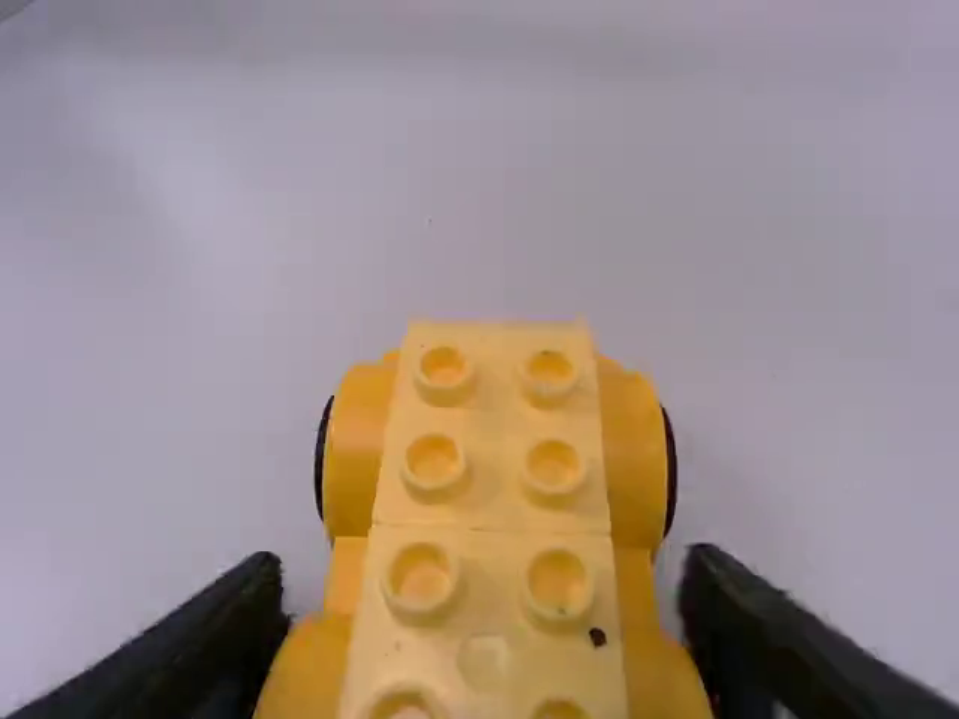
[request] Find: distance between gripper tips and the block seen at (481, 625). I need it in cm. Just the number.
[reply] 2.9
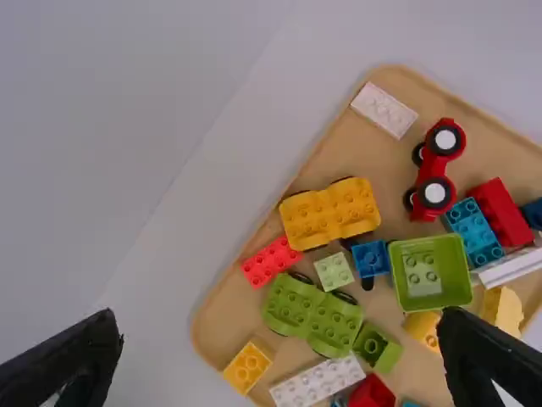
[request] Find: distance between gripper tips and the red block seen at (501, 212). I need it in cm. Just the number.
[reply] 30.1
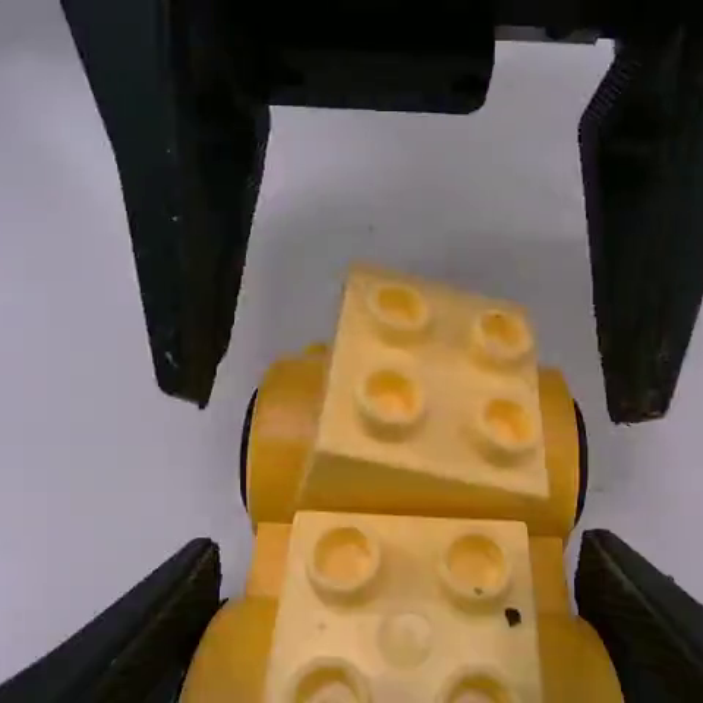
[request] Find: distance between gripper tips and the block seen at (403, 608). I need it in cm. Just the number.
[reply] 2.5
